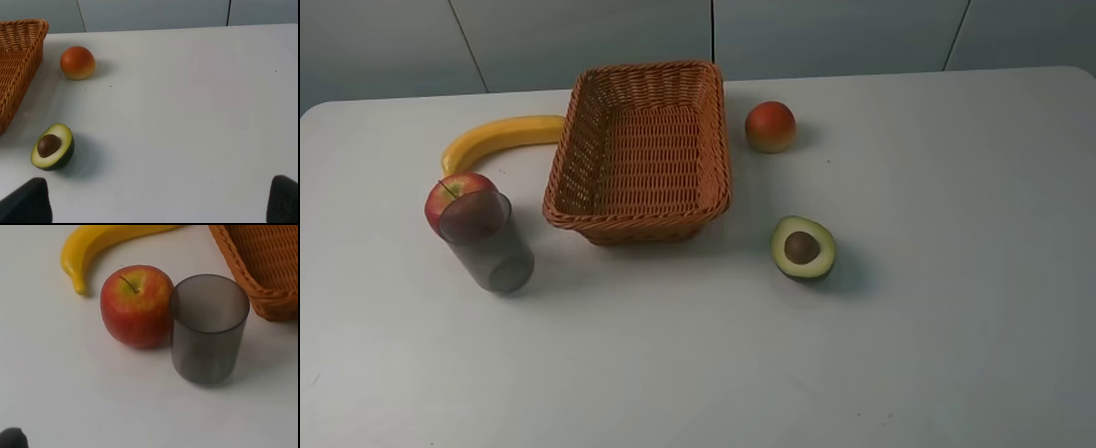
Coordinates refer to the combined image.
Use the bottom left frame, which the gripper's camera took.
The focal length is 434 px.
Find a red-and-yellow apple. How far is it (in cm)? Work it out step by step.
Position in the image: (136, 305)
Endpoints: (132, 347), (139, 265)
Apparent size = sqrt((139 - 132)^2 + (347 - 265)^2) = 82 px
Physical size: about 8.3 cm
Depth = focal length * physical size / apparent size = 434 * 8.3 / 82 = 43.9 cm
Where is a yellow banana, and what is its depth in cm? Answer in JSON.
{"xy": [117, 231], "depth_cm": 54.1}
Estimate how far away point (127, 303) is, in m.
0.41
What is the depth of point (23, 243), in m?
0.56
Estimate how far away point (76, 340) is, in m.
0.46
